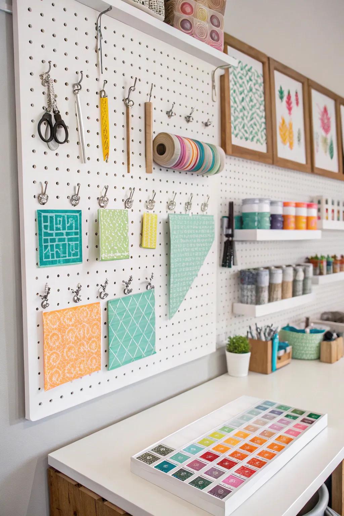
farther from camera (the paint bottle seen at (262,286) vs the wooden stick tool seen at (148,133)):
The paint bottle
the colorful ribbon roll seen at (187,155) to the paint bottle seen at (262,286) straight line:
0.6 m
real length of the paint bottle seen at (262,286):
0.1 m
more distant of the metal s-hook seen at (100,34) / the woven fabric basket seen at (302,342):
The woven fabric basket
